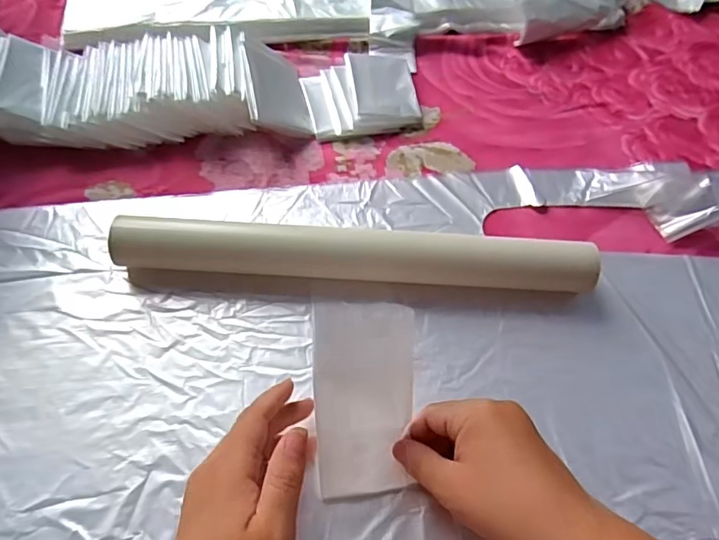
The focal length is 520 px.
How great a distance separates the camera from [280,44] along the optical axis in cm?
53.8

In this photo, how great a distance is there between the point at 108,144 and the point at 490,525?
42.2 cm

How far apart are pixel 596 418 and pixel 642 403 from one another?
3.7 cm

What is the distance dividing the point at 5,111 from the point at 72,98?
0.052 metres

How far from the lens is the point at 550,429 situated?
1.162 feet

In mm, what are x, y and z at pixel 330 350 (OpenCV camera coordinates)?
(-17, 46, 296)

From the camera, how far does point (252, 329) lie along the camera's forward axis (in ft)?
1.259

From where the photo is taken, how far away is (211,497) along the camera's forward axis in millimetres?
259

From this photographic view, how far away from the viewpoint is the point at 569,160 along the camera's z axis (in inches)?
18.71

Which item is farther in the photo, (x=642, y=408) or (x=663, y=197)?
(x=663, y=197)

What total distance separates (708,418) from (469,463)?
0.646 ft

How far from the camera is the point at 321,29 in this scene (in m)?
0.545

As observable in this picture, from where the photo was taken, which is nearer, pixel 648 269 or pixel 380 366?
pixel 380 366

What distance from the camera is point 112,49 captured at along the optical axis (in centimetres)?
46.5

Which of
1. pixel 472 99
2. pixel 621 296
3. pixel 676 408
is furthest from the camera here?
pixel 472 99

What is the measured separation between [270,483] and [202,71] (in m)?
0.356

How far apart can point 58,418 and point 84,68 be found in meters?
0.302

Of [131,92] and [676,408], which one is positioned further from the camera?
[131,92]

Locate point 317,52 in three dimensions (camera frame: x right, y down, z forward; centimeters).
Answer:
(-4.4, -22.7, 54.0)

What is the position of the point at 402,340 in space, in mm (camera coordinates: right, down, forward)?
(25, 42, 304)

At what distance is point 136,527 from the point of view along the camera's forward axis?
31.5 cm

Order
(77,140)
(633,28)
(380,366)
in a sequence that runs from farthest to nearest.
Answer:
(633,28)
(77,140)
(380,366)

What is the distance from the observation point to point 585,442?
0.350m
